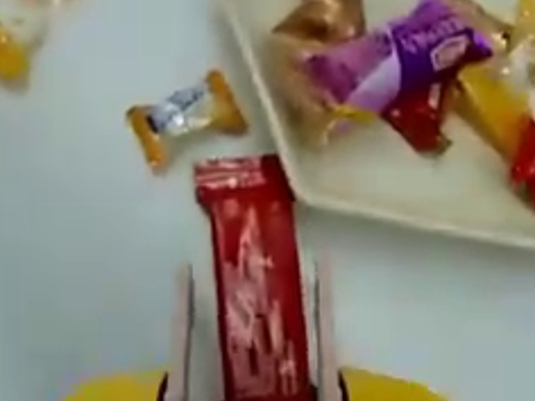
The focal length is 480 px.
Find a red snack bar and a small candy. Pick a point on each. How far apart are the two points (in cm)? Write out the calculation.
Red snack bar: pixel (243, 191), depth ≈ 16.1 cm
Small candy: pixel (198, 109), depth ≈ 18.1 cm
Gap in the image plane ≈ 3.4 cm
Depth gap = 18.1 − 16.1 = 2.0 cm
Distance = √(gap in the image plane² + depth gap²) = √(3.4² + 2.0²) = 3.9 cm
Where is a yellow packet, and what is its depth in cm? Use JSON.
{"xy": [3, 30], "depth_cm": 18.9}
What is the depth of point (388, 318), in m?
0.152
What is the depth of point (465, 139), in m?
0.175
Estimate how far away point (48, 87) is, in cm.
19.5
